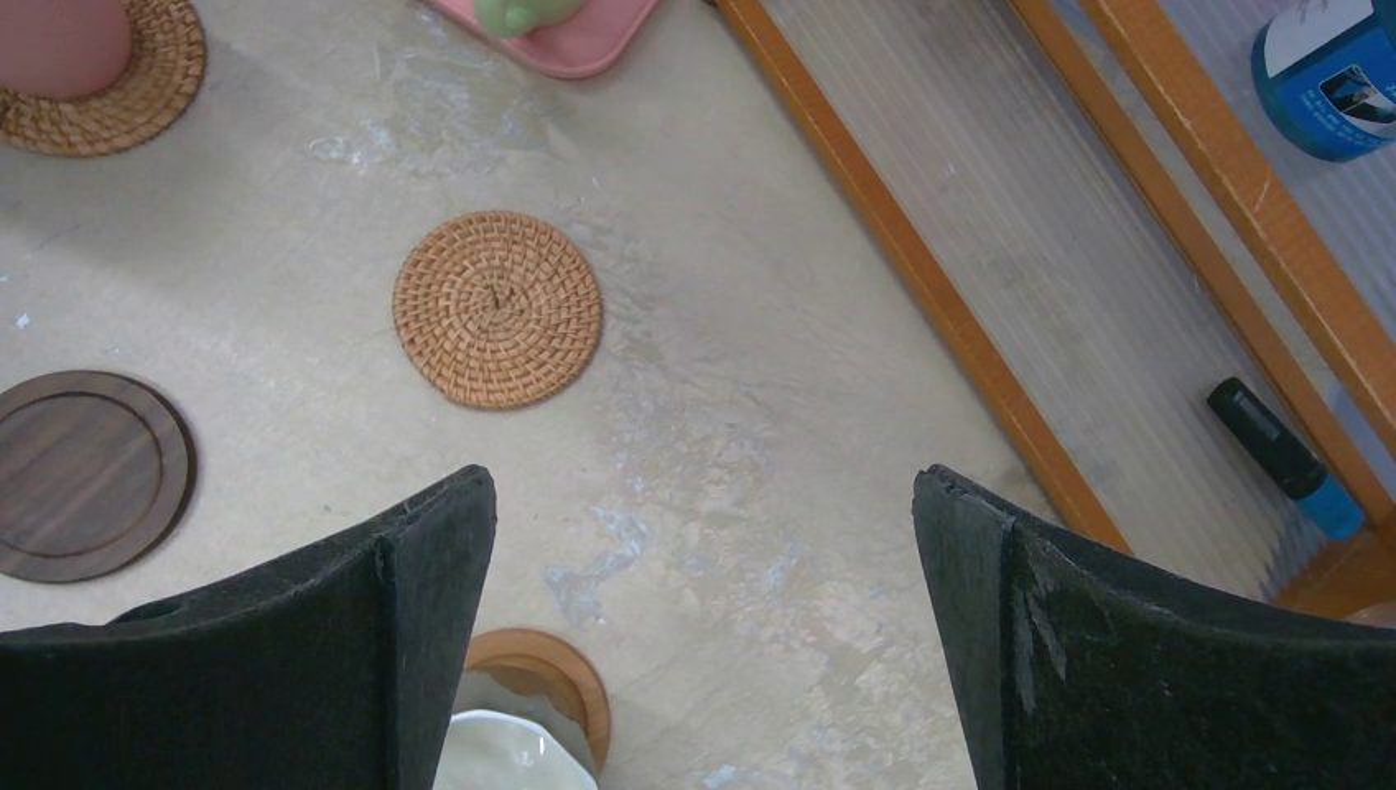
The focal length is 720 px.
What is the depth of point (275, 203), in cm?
33.9
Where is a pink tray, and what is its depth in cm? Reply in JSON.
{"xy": [573, 48], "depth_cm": 37.6}
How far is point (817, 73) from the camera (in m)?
0.407
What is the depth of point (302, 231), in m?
0.340
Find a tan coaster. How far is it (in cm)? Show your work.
Pixel: (496, 295)
Edges: (427, 238), (570, 381)
Size in pixels = √((570 − 427)² + (381 − 238)²) = 202 px
Physical size ≈ 9.9 cm
Distance from the camera = focal length × physical size / size in pixels = 720 × 9.9 / 202 = 35.3 cm
